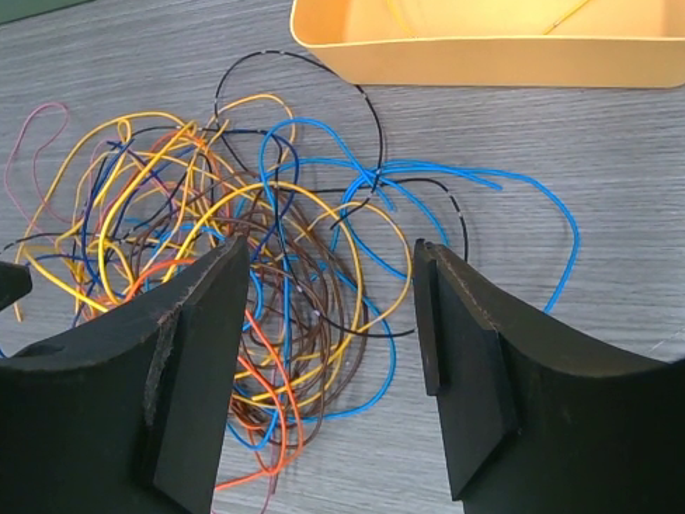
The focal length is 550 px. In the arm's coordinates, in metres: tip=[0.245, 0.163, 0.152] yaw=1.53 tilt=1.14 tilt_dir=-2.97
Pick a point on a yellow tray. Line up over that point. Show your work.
Yellow tray: at (477, 16)
Where the gripper would land: (450, 284)
Gap right in the picture ≈ 0.021 m
Gap up in the picture ≈ 0.139 m
Picture right, in the arm's axes = (cos(yaw), sin(yaw)) = (cos(1.53), sin(1.53)) = (0.041, 0.999)
Picture up, in the arm's axes = (-sin(yaw), cos(yaw)) = (-0.999, 0.041)
Move = gap right · picture right + gap up · picture up = 0.021 · (0.041, 0.999) + 0.139 · (-0.999, 0.041) = (-0.138, 0.027) m
Goal = tip + move = (0.245, 0.163) + (-0.138, 0.027) = (0.107, 0.190) m
Distance to move = √((-0.138)² + 0.027²) = 0.141 m
Lined up already (within 0.02 m)? 0.141 ≥ 0.02, so no
